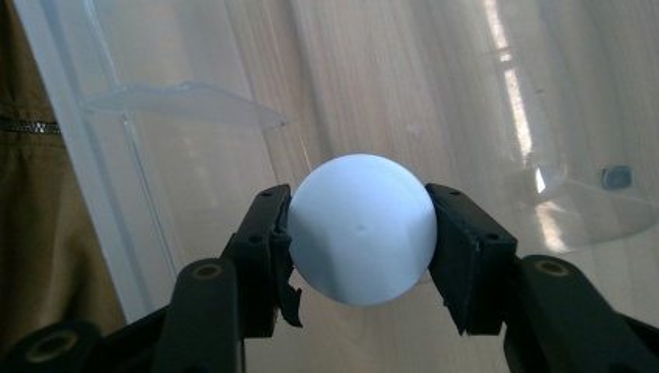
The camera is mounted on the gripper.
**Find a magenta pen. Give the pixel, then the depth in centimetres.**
I can't see the magenta pen here.

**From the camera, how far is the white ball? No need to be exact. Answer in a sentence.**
The estimated depth of the white ball from the camera is 9 centimeters.

